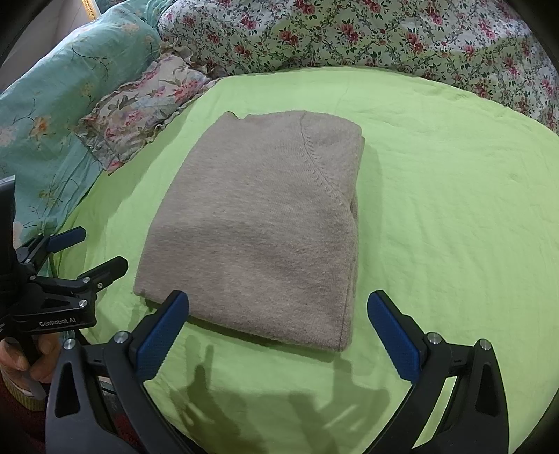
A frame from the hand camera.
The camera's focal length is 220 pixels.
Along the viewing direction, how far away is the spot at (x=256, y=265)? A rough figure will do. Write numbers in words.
seventeen centimetres
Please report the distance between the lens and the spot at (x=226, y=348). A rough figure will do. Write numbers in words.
eighteen centimetres
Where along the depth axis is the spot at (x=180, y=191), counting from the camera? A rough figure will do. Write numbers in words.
twenty-three centimetres
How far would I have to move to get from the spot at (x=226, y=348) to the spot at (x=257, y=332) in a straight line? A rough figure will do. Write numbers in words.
five centimetres
